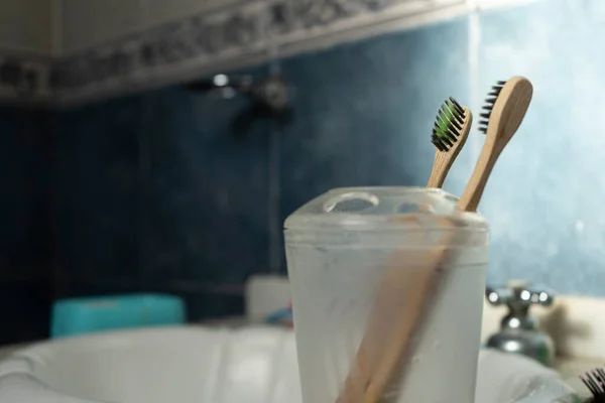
* **the chrome faucet seen at [521, 320] width estimate:** 0.049 metres
* **the toothbrush with green bristle seen at [448, 138] depth (from camera):** 0.568 metres
* **deeper object, the blue plastic container seen at [115, 313] vs the chrome faucet seen at [521, 320]:** the blue plastic container
* **the faucet handle seen at [519, 294] estimated length:** 0.048 metres
* **length (the blue plastic container seen at [115, 313]):** 0.119 metres
* **Euclidean the toothbrush with green bristle seen at [448, 138]–the faucet handle seen at [519, 294]:** 0.220 metres
